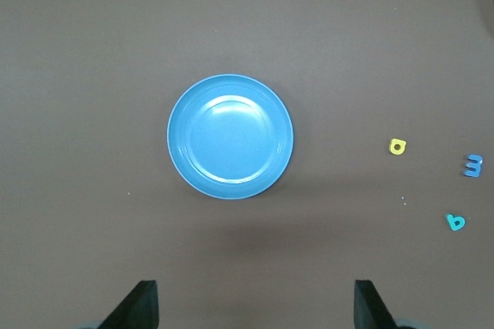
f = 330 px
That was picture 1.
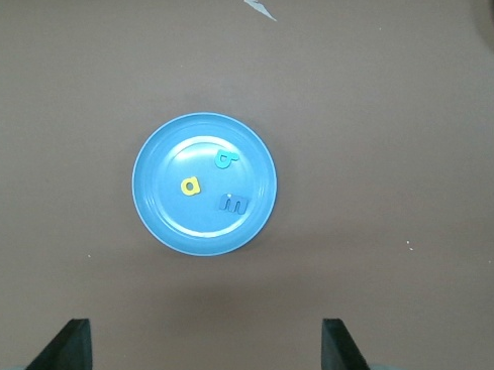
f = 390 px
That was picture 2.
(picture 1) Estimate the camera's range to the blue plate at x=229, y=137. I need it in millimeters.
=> 538
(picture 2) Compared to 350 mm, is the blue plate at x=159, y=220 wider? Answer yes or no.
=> No.
